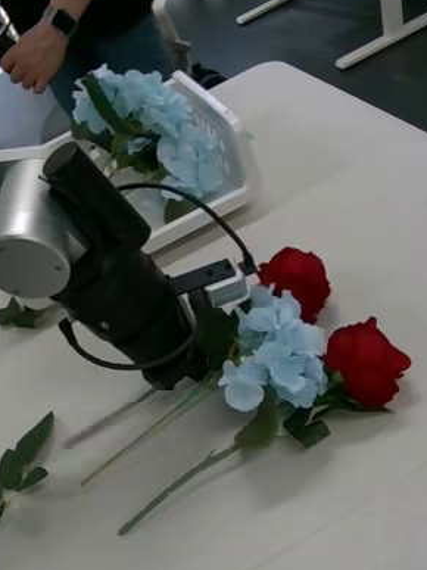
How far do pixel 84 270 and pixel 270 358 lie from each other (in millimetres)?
169

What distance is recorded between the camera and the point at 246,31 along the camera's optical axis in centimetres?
341.9

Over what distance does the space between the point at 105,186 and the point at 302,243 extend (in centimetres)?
33.7

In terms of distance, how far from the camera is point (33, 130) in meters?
3.491

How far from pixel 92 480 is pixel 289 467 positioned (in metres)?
0.204

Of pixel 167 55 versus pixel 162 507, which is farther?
pixel 167 55

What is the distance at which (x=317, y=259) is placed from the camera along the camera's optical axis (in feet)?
2.047

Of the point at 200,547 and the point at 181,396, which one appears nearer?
the point at 200,547

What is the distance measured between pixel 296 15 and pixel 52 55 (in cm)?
257.1

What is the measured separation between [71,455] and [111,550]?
130mm

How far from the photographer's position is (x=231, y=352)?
546mm

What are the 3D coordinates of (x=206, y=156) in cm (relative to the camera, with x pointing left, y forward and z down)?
(0.9, 83.8, -17.7)

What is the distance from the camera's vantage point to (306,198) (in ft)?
2.666

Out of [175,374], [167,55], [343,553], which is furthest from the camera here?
[167,55]

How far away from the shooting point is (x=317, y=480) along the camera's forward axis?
1.617 ft

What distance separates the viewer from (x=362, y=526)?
0.450 metres

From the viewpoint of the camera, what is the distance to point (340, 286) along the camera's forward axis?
0.664m

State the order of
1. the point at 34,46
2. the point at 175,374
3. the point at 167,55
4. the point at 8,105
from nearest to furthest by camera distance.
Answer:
the point at 175,374 → the point at 34,46 → the point at 167,55 → the point at 8,105

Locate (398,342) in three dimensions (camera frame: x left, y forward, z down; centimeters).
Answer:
(-18.6, 57.9, 5.8)

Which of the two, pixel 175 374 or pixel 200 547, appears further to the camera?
pixel 175 374

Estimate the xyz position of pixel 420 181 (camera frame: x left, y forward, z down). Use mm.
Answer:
(-265, 760, -130)

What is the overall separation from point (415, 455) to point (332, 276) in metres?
0.255

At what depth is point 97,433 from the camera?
0.614 metres
